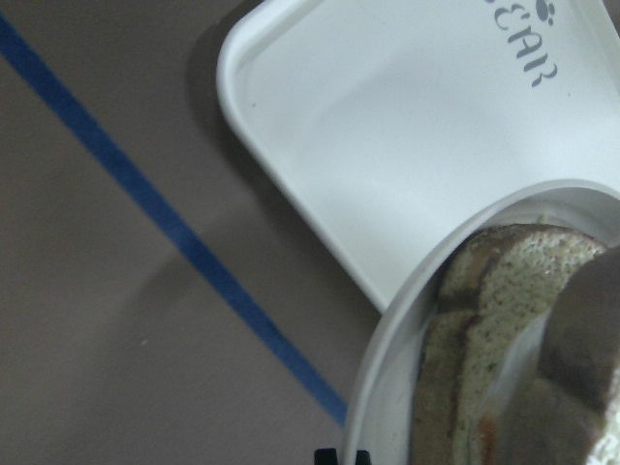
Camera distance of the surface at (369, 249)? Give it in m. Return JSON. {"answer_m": 0.234}
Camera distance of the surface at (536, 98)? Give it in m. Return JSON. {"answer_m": 0.291}
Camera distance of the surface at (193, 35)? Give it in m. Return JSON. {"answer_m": 0.196}
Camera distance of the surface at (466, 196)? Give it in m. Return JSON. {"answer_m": 0.263}
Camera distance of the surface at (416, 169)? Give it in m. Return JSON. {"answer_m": 0.247}
